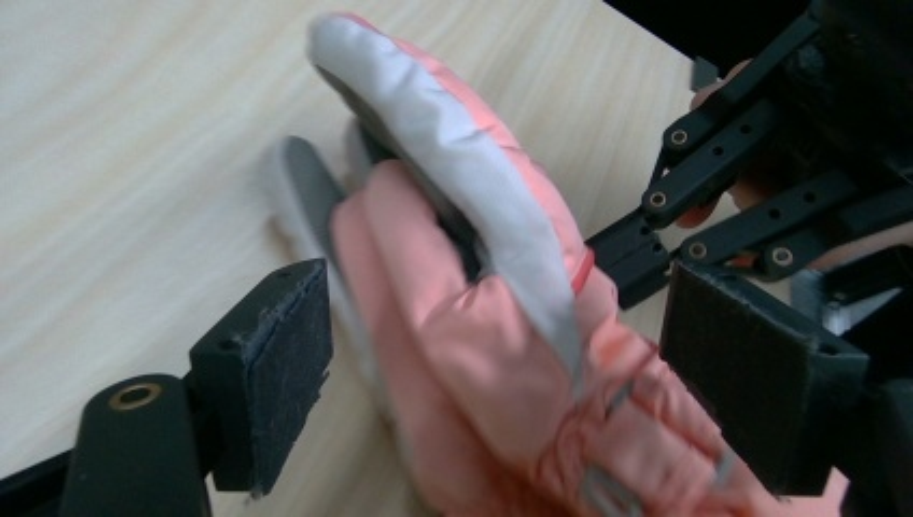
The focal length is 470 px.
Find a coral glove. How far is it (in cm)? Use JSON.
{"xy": [552, 425], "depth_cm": 12.8}
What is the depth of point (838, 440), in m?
0.063
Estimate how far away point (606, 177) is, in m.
0.266
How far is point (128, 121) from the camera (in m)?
0.184
